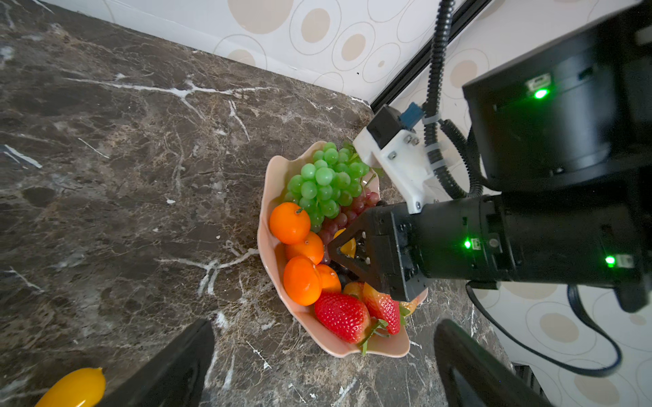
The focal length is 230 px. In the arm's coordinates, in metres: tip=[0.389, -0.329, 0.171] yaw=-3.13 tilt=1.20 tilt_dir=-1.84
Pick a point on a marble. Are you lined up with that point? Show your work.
Marble: at (143, 128)
Spot straight below the gripper: (215, 362)
Offset right in the image ≈ -0.131 m
Offset up in the image ≈ 0.198 m
Image right, in the arm's axes = (cos(yaw), sin(yaw)) = (cos(-3.13), sin(-3.13)) = (-1.000, -0.012)
Image up, in the arm's axes = (-sin(yaw), cos(yaw)) = (0.012, -1.000)
Move = offset right · image right + offset up · image up = -0.131 · (-1.000, -0.012) + 0.198 · (0.012, -1.000) = (0.133, -0.196) m
Goal = tip + move = (0.389, -0.329) + (0.133, -0.196) = (0.522, -0.525) m
Length of the move = √(0.133² + (-0.196)²) = 0.237 m
Lined up (within 0.02 m)? 0.237 ≥ 0.02, so no
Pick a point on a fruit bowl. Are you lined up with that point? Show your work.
Fruit bowl: at (392, 346)
Spot straight below the gripper: (215, 362)
Offset right in the image ≈ 0.155 m
Offset up in the image ≈ 0.013 m
Image right, in the arm's axes = (cos(yaw), sin(yaw)) = (cos(-3.13), sin(-3.13)) = (-1.000, -0.012)
Image up, in the arm's axes = (-sin(yaw), cos(yaw)) = (0.012, -1.000)
Move = offset right · image right + offset up · image up = 0.155 · (-1.000, -0.012) + 0.013 · (0.012, -1.000) = (-0.155, -0.015) m
Goal = tip + move = (0.389, -0.329) + (-0.155, -0.015) = (0.234, -0.344) m
Length of the move = √((-0.155)² + (-0.015)²) = 0.156 m
Lined up (within 0.02 m)? 0.156 ≥ 0.02, so no
